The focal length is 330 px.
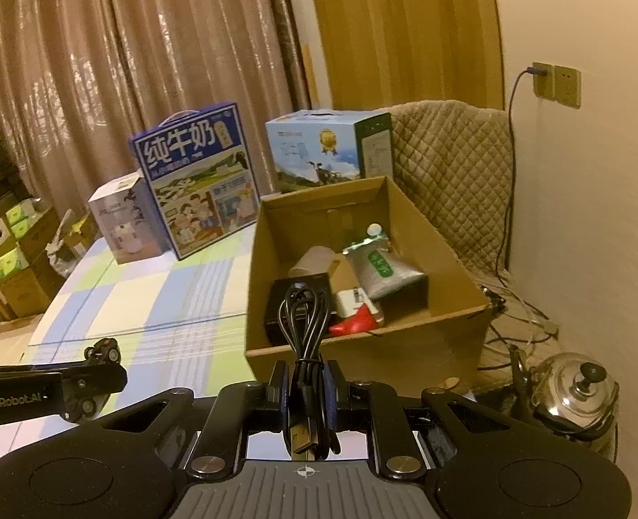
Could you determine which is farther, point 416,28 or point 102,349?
point 416,28

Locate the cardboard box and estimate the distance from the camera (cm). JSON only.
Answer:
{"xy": [440, 337], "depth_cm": 26.3}

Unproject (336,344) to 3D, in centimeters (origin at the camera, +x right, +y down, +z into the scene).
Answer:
(1.4, 6.6, 25.4)

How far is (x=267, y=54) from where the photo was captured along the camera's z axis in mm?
1312

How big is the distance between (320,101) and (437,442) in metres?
1.123

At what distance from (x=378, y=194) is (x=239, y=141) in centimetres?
31.6

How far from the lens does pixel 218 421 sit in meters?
0.069

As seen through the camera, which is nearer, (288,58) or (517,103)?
(517,103)

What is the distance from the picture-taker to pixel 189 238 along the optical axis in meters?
0.663

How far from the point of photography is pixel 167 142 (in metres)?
0.560

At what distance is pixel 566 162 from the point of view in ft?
1.960

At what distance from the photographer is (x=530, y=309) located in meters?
0.800

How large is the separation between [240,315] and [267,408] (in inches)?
16.87

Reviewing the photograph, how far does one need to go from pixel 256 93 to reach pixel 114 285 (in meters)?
1.184

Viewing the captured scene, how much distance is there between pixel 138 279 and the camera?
637mm

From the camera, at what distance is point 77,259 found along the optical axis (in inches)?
45.22

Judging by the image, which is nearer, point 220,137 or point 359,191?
point 359,191

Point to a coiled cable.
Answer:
[306, 337]

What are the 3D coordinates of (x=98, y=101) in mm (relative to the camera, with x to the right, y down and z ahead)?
(-1127, -859, 1326)
